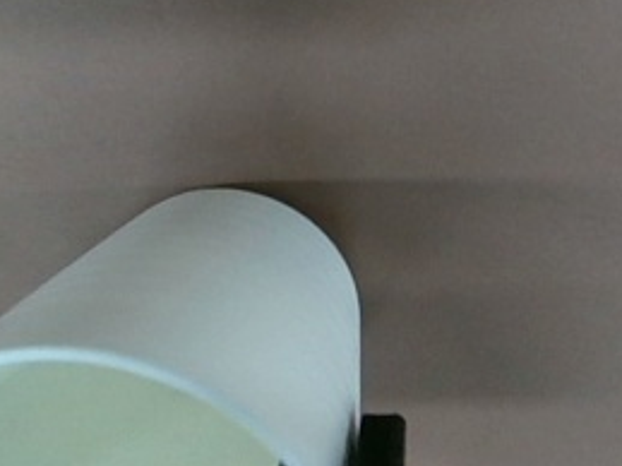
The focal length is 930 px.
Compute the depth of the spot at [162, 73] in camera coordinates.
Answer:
7.4 inches from the camera.
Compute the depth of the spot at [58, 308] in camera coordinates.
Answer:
5.8 inches from the camera.
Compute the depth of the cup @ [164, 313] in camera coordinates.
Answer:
5.7 inches from the camera.
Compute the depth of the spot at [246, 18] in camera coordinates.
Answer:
7.1 inches from the camera.
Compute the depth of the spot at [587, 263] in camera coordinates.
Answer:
7.4 inches from the camera.
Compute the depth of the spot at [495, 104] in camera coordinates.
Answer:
7.0 inches from the camera.
